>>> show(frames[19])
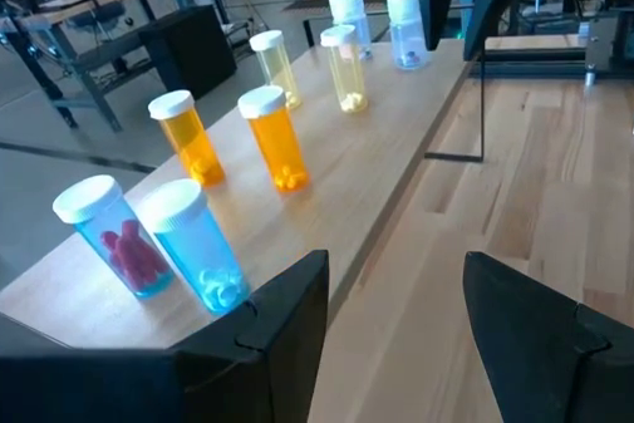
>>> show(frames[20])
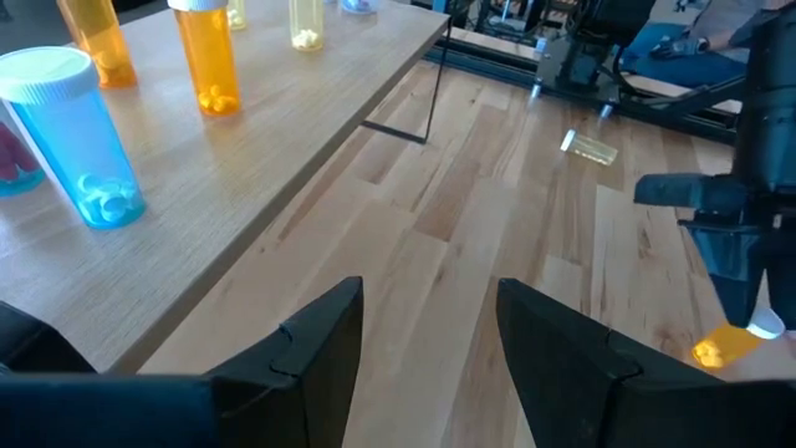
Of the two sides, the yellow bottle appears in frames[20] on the left.
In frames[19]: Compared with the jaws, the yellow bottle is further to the left in the image.
